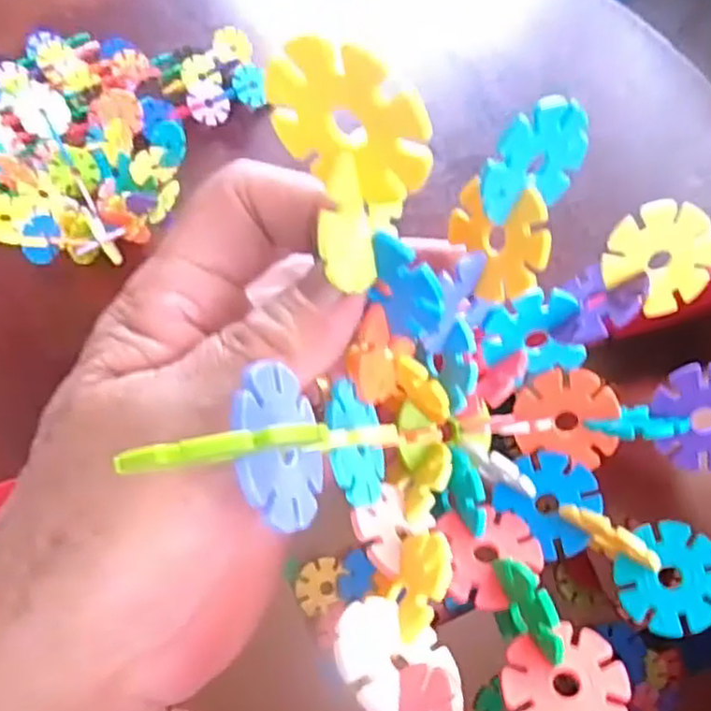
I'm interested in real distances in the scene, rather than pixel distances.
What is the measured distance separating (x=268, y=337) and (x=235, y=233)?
3.0 cm

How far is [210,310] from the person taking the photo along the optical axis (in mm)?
168

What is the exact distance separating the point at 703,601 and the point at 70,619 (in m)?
0.156

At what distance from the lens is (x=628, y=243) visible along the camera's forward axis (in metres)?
0.190

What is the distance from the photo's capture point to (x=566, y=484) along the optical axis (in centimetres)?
20.3

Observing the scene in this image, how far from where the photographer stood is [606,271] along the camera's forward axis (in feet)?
0.637

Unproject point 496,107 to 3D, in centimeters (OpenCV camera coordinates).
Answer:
(12.3, -20.3, 60.6)

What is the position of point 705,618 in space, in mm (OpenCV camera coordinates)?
(98, 74, 177)

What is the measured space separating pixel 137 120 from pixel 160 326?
17.38 inches

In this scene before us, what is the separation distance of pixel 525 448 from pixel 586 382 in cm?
2.8

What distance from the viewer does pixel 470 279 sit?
186 mm

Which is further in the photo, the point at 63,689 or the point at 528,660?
the point at 528,660

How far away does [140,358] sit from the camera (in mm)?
157

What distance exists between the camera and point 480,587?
0.182 meters

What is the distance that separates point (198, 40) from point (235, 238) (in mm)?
553

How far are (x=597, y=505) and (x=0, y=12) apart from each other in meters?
0.721

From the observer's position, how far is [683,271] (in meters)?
0.192

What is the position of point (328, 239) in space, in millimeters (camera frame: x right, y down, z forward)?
(-4, -22, 144)

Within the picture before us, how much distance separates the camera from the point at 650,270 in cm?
19.3
